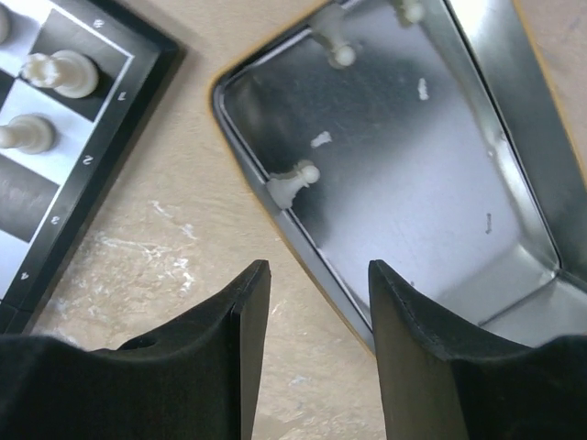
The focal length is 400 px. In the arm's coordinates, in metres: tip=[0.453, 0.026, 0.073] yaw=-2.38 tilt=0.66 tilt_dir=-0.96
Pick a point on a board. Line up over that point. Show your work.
Board: at (11, 199)
Spot straight below the gripper: (306, 228)
Offset right in the image ≈ -0.129 m
Offset up in the image ≈ 0.021 m
Image right, in the arm's axes = (cos(yaw), sin(yaw)) = (cos(-2.38), sin(-2.38)) = (-0.724, -0.690)
Image up, in the arm's axes = (-sin(yaw), cos(yaw)) = (0.690, -0.724)
Move = offset right · image right + offset up · image up = -0.129 · (-0.724, -0.690) + 0.021 · (0.690, -0.724) = (0.108, 0.074) m
Target = tip + move = (0.453, 0.026) + (0.108, 0.074) = (0.561, 0.100) m
Length of the move = √(0.108² + 0.074²) = 0.131 m
Lined up to begin with (within 0.02 m)? 0.131 ≥ 0.02, so no
